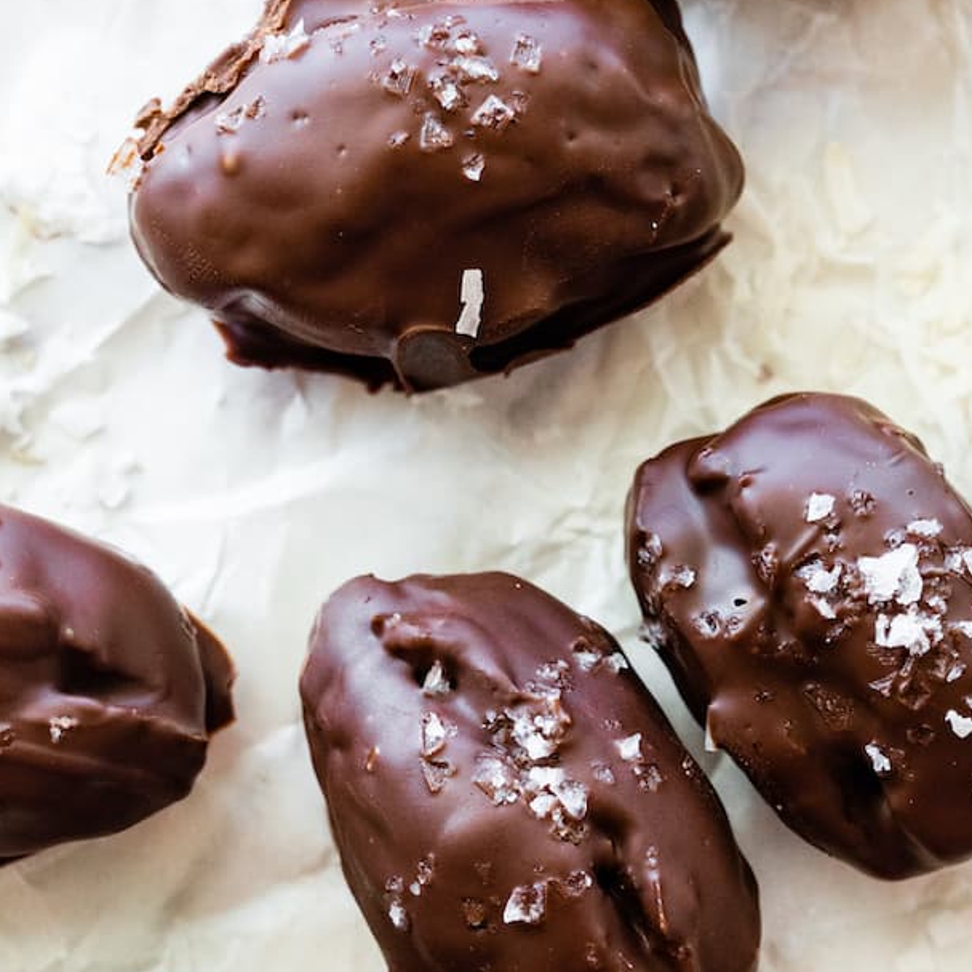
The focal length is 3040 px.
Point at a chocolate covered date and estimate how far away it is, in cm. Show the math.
Position in the image: (437, 175)
Opposite edges: (131, 224), (720, 130)
Apparent size = √((720 − 131)² + (224 − 130)²) = 596 px
Actual size ≈ 4.7 cm
Distance = focal length × actual size ÷ apparent size = 3040 × 4.7 ÷ 596 = 24.0 cm
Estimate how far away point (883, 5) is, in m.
0.26
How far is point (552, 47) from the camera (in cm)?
23.7
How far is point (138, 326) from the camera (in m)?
0.26
